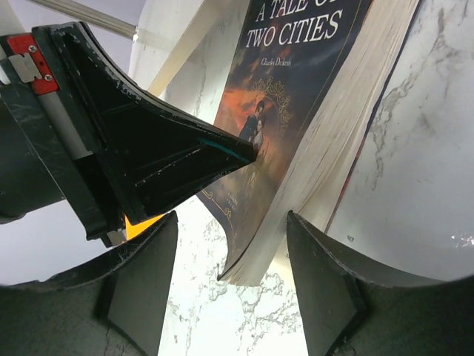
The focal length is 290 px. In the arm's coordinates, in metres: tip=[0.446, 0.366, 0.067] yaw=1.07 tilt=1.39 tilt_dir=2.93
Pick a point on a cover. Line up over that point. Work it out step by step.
Cover: pixel (295, 44)
Going straight down, the gripper lands at: (275, 225)
Error right in the image ≈ 0.034 m
Error up in the image ≈ 0.101 m
Image right, in the arm's axes = (cos(yaw), sin(yaw)) = (cos(1.07), sin(1.07)) = (0.480, 0.877)
Image up, in the arm's axes = (-sin(yaw), cos(yaw)) = (-0.877, 0.480)
Move = error right · image right + error up · image up = 0.034 · (0.480, 0.877) + 0.101 · (-0.877, 0.480) = (-0.072, 0.078) m
Goal = tip + move = (0.446, 0.366) + (-0.072, 0.078) = (0.374, 0.444) m
Distance to move = √((-0.072)² + 0.078²) = 0.106 m
Lined up before the move (within 0.02 m)? 0.106 ≥ 0.02, so no
